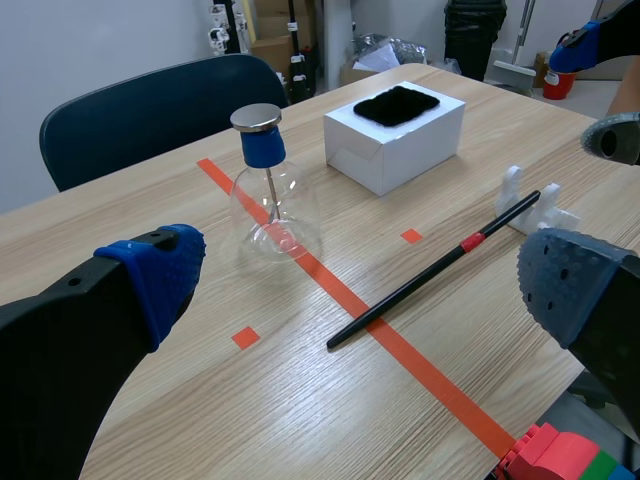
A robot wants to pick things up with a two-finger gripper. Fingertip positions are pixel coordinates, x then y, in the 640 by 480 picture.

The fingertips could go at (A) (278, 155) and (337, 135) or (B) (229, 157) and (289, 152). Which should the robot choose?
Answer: B

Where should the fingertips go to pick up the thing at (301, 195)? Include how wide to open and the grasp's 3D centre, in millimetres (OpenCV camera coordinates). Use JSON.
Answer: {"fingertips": [[234, 161], [295, 138]], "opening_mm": 63, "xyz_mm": [-53, -91, 365]}

